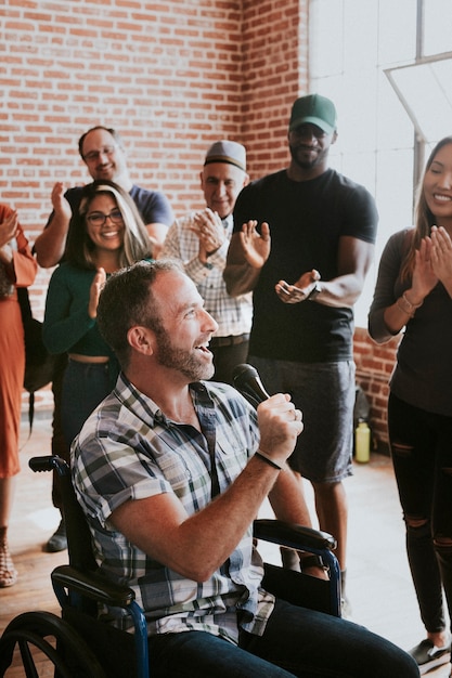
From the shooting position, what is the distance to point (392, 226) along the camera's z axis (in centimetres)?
513

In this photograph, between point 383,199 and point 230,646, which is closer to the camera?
point 230,646

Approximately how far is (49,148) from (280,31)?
1729 mm

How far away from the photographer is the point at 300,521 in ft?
6.61

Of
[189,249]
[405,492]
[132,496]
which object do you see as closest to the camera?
[132,496]

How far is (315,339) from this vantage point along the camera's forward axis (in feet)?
9.57

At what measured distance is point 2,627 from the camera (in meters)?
2.92

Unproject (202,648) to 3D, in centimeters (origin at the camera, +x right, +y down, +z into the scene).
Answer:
(-4, 58, 162)

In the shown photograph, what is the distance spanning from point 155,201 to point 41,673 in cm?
207

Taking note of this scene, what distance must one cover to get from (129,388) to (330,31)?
4342mm

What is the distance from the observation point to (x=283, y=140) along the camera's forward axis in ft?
19.0

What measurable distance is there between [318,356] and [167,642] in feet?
4.72

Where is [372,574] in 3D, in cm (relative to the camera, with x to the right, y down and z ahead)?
(57, 93, 337)

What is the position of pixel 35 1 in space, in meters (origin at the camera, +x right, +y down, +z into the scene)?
(-1.22, -2.15, 5.48)

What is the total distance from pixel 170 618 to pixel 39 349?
196 centimetres

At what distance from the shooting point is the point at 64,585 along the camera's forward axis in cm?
168

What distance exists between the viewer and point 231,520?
1568mm

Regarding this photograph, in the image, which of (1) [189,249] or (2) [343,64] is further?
(2) [343,64]

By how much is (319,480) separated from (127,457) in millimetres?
1413

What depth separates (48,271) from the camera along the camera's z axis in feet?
18.7

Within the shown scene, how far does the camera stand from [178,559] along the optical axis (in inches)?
61.0

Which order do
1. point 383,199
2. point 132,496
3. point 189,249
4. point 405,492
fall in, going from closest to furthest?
point 132,496 < point 405,492 < point 189,249 < point 383,199

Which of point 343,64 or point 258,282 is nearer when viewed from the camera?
point 258,282
